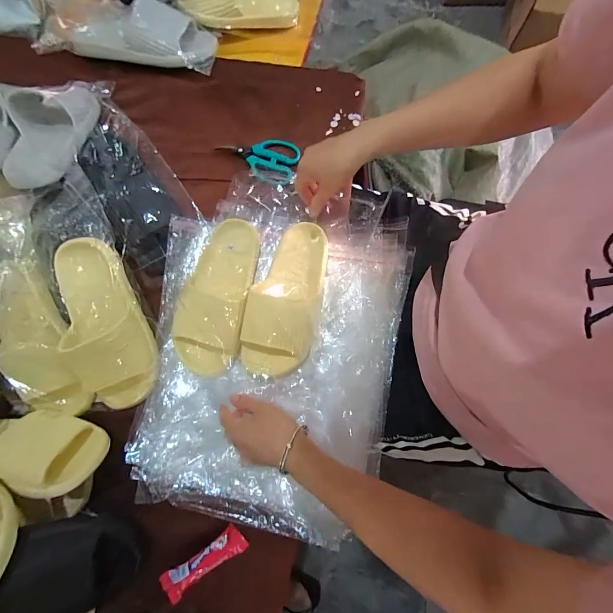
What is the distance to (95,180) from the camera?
0.52 meters

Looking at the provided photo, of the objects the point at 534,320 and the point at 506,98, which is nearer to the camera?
the point at 534,320

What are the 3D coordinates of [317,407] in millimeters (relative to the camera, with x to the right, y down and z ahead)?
(15, 147, 452)

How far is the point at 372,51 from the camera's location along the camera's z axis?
3.311ft

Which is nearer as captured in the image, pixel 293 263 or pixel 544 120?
pixel 544 120

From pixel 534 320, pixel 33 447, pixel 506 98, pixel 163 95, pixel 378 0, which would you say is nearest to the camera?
pixel 534 320

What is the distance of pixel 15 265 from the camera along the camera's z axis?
47.7 cm

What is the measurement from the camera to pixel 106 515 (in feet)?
1.35

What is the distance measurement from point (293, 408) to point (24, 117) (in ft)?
2.13

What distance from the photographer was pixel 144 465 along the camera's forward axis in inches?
17.74

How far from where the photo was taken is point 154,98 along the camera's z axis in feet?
1.94

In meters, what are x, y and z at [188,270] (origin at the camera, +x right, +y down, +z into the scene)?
(-0.193, -0.060, 0.510)

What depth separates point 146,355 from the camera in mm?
459

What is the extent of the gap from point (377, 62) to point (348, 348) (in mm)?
1050

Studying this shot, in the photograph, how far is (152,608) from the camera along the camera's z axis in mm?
426

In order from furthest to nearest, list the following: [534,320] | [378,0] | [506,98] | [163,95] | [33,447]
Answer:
[378,0] > [163,95] > [33,447] > [506,98] > [534,320]

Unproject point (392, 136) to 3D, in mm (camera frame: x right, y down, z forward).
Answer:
(98, -194, 356)

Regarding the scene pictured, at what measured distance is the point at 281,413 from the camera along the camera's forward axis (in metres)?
0.36

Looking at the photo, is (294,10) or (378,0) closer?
(294,10)

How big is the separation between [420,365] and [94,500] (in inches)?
18.92

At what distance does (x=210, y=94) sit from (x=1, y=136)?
1.125 ft

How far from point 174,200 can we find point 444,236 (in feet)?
1.45

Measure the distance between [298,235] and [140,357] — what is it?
299 mm
